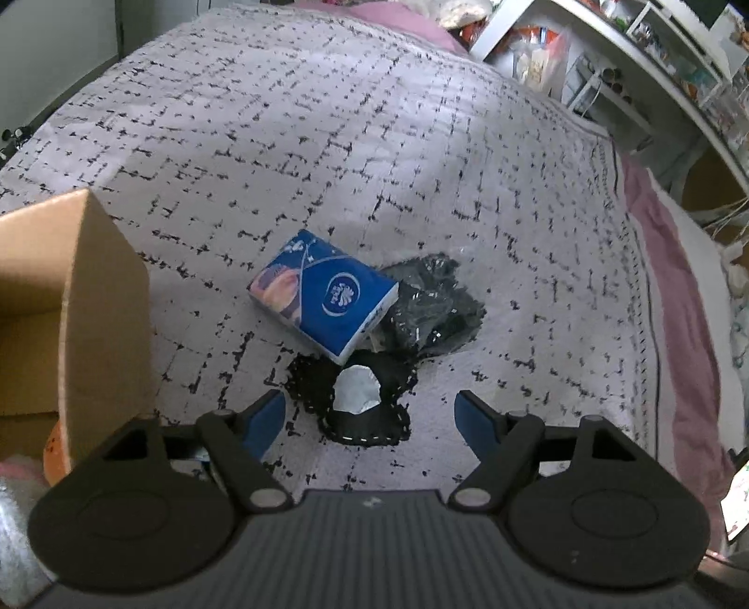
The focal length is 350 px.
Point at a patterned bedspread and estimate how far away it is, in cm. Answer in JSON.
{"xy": [253, 125], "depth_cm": 26.2}
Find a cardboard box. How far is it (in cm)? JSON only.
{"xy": [74, 284], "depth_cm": 8.8}
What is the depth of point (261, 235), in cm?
21.8
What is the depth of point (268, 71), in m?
0.312
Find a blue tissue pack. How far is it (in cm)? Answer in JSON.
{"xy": [321, 290], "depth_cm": 17.9}
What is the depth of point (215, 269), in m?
0.202
